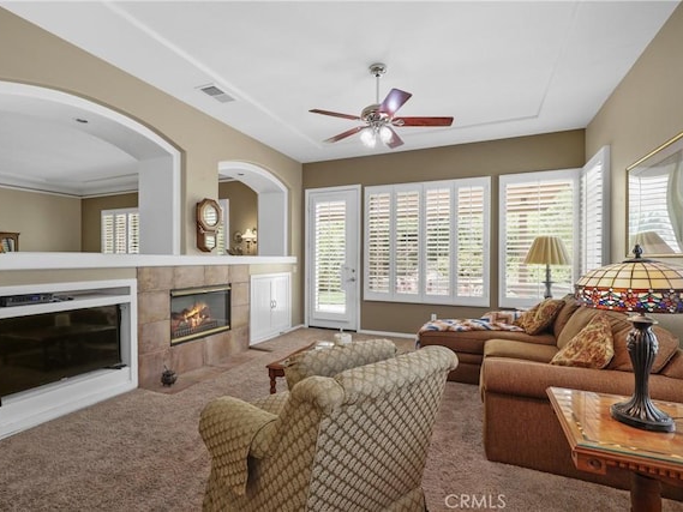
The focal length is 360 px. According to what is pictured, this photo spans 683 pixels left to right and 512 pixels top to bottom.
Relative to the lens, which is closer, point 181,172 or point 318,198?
point 181,172

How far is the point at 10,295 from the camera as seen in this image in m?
2.44

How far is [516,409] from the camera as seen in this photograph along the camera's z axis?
2.18m

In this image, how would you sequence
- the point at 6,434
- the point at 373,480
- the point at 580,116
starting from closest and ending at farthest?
1. the point at 373,480
2. the point at 6,434
3. the point at 580,116

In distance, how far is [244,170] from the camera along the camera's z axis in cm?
507

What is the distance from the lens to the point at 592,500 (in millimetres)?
1906

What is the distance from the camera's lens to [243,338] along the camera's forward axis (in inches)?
188

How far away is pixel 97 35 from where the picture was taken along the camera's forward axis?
8.77 ft

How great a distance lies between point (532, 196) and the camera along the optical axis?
16.1ft

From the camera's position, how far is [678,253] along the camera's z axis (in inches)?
95.9

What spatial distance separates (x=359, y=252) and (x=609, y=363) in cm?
395

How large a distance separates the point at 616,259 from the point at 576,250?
1.05m

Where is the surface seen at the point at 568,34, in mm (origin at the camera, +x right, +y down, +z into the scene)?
(1698, -1667, 2769)

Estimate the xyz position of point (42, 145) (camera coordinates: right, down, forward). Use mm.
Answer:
(-4439, -1639, 5163)

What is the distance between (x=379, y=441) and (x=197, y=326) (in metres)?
3.32

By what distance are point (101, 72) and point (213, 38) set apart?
1.09 meters

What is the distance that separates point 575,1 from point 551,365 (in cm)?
237

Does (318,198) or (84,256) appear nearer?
(84,256)

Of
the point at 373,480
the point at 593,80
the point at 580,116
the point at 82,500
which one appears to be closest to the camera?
the point at 373,480

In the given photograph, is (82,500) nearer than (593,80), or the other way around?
(82,500)

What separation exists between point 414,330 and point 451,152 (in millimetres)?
2708

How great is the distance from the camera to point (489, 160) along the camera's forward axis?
515cm

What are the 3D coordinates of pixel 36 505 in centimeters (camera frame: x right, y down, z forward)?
(-154, 126, 176)
